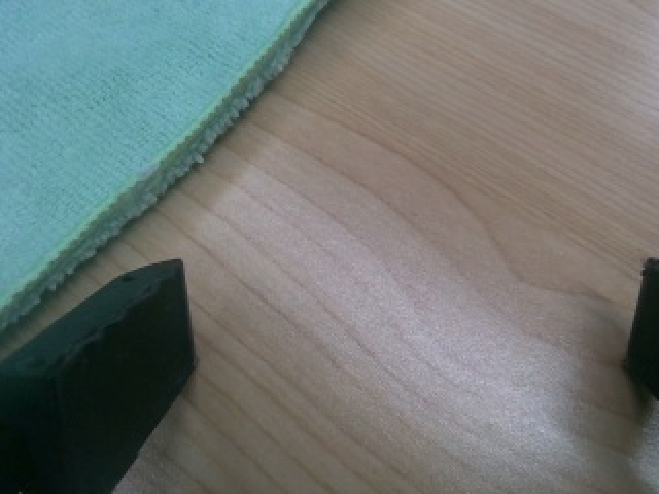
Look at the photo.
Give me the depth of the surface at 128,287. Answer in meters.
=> 0.076 meters.
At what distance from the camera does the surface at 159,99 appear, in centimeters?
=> 12.8 centimeters.
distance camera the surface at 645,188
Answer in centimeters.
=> 10.7 centimeters.
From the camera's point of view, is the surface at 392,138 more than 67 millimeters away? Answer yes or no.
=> Yes.
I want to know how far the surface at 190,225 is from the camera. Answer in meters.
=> 0.114 meters.
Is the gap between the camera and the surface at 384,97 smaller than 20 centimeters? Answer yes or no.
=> Yes.
